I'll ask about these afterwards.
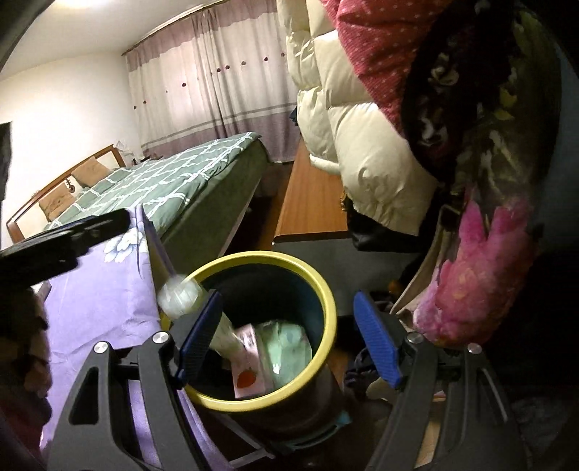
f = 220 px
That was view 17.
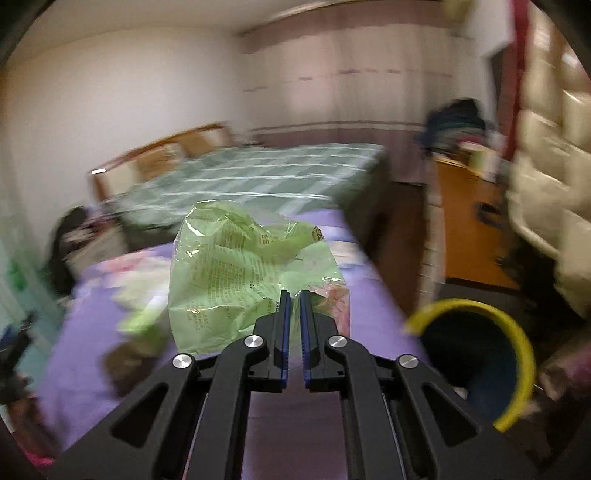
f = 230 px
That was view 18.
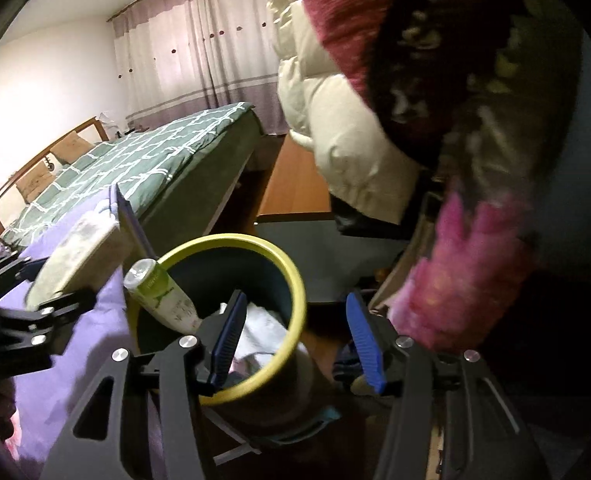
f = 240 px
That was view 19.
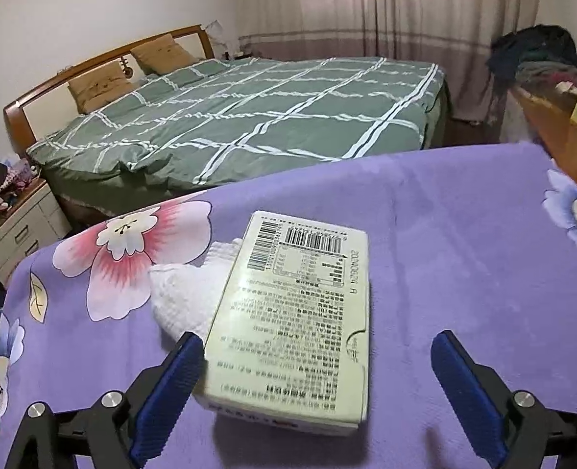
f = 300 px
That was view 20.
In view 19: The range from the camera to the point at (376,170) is 16cm.
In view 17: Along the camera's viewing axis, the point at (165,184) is 118cm out.
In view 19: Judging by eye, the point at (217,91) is 234cm from the camera.
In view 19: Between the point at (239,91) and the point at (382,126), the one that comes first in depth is the point at (382,126).
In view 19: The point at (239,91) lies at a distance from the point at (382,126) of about 285cm.
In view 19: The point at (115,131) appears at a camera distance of 230cm.
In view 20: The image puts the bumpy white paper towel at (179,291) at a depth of 17cm.
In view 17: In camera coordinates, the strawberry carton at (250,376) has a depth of 27cm.
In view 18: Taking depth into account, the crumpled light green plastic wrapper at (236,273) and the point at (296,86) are 324cm apart.
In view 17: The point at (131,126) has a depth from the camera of 248cm.
